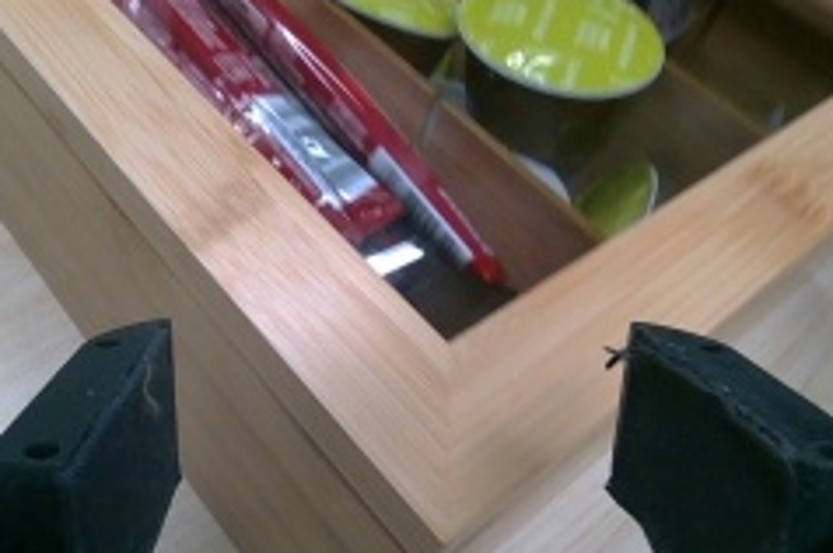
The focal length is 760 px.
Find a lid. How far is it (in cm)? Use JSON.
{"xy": [554, 29], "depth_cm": 19.0}
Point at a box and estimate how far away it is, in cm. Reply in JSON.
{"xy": [376, 428], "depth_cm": 11.2}
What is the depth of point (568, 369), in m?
0.123
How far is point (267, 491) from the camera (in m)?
0.147
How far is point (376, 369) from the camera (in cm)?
11.7
